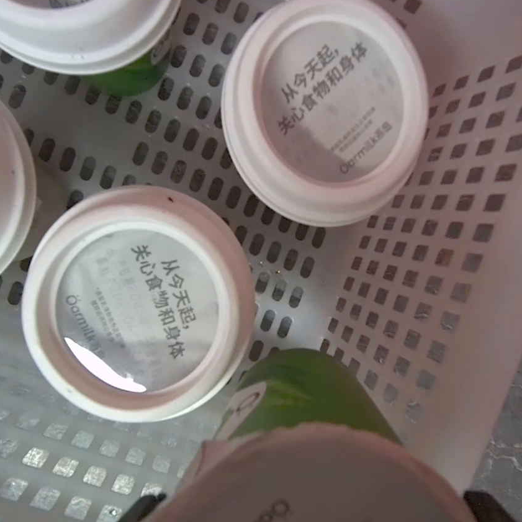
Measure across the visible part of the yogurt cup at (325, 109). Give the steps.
True size ≈ 6.9 cm
Endpoints: (230, 152), (421, 67)
Apparent size = √((421 − 230)² + (152 − 67)²) = 209 px
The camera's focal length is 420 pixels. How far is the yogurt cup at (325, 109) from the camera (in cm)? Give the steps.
Depth = focal length × true size ÷ apparent size = 420 × 6.9 ÷ 209 = 13.9 cm
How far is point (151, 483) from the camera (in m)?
0.16
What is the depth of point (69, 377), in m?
0.12
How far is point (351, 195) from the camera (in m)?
0.14
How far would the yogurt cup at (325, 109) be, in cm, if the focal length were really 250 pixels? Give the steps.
Depth = focal length × true size ÷ apparent size = 250 × 6.9 ÷ 209 = 8.3 cm
